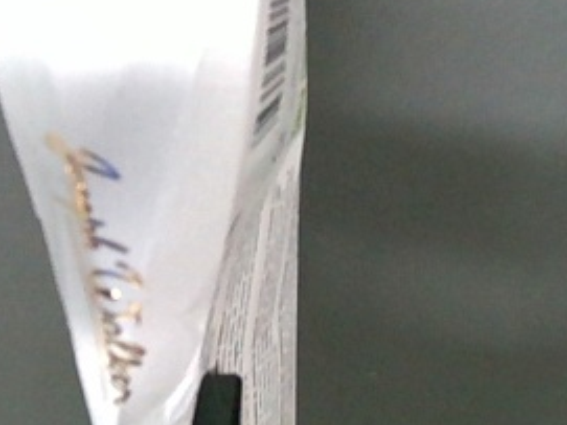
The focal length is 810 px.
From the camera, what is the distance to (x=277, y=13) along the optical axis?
9.9 centimetres

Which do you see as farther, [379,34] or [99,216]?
[379,34]

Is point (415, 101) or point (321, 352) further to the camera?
point (321, 352)

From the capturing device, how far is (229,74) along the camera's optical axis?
95mm

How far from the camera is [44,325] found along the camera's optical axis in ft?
0.826

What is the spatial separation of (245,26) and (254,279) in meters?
0.079

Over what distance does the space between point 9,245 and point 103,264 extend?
0.510 ft

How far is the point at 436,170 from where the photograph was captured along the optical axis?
9.05 inches

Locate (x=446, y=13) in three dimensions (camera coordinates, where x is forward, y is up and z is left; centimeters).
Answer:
(21.5, 5.3, -4.3)

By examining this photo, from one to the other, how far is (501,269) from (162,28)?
6.71 inches

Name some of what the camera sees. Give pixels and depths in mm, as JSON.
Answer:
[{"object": "box", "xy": [132, 141], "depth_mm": 96}]

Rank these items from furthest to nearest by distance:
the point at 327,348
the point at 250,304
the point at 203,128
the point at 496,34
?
the point at 327,348 > the point at 496,34 > the point at 250,304 > the point at 203,128

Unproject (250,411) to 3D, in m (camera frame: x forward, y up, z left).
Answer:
(0.172, -0.041, 0.007)

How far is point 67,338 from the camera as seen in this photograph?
0.253 metres

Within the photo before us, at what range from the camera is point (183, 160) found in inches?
3.84

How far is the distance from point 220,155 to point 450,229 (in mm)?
149

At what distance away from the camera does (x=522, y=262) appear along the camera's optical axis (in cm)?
23.9

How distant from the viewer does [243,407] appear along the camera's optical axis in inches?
6.07
